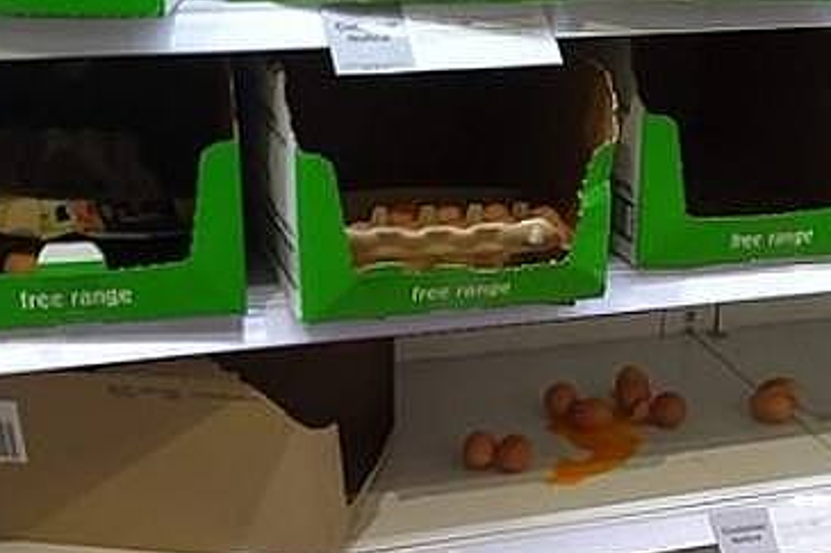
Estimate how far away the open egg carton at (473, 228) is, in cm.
116.5
